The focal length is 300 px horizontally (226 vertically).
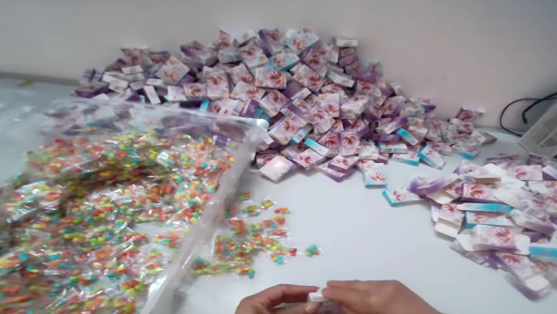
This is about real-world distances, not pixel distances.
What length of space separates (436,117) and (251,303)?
0.74m

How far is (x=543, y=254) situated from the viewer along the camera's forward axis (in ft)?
1.14

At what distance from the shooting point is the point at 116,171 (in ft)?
1.67

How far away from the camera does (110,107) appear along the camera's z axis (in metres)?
0.68

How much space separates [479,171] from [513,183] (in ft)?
0.22

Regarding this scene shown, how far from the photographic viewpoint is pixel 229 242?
436 mm

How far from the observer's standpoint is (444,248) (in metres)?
0.41

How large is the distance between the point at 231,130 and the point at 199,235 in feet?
0.91

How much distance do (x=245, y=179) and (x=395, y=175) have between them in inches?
11.44

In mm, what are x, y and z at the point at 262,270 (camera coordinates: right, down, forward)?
(-24, 215, 403)

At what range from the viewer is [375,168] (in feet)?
1.82

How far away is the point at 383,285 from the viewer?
0.855 feet

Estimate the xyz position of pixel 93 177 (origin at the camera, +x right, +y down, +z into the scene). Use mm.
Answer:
(-274, 47, 506)

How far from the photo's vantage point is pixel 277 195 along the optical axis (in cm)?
53.5

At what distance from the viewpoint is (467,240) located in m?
0.41

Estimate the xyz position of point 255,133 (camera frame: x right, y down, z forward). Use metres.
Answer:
(-0.037, -0.052, 0.578)
